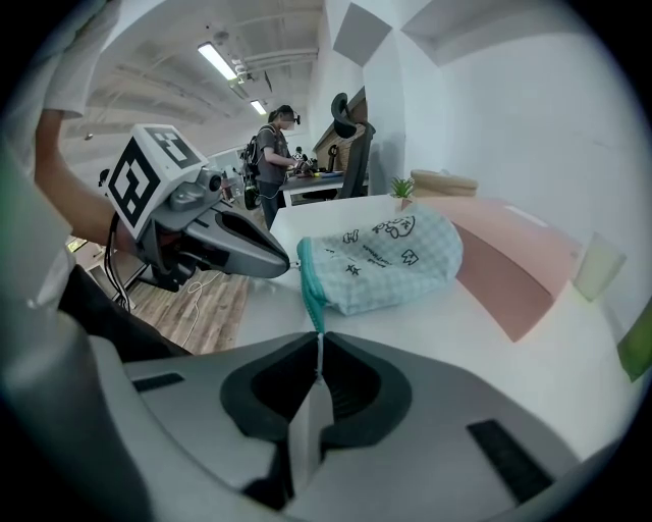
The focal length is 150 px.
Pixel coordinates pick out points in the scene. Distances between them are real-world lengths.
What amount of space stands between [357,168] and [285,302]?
0.597 m

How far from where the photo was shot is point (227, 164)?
406.7 centimetres

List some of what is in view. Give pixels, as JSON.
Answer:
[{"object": "person", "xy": [274, 153]}]

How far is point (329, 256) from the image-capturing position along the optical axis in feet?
0.599

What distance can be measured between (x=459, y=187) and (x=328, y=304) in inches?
17.43

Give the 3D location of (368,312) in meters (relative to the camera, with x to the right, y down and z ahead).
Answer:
(0.041, 0.051, 0.138)

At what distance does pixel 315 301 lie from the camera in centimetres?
14.4

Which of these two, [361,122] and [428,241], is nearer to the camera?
[428,241]

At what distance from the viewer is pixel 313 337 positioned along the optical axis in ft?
0.322

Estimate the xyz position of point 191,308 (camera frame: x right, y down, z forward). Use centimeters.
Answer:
(-111.6, 42.1, 101.9)

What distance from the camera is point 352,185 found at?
23.88 inches

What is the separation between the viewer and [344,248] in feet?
0.637

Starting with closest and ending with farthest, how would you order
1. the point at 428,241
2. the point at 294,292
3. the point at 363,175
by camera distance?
1. the point at 428,241
2. the point at 294,292
3. the point at 363,175

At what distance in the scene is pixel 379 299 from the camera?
0.430 ft

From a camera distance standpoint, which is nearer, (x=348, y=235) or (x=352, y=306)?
(x=352, y=306)

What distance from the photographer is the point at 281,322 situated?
139mm

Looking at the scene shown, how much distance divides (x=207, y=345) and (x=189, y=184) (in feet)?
3.638

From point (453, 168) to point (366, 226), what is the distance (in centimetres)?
63.8
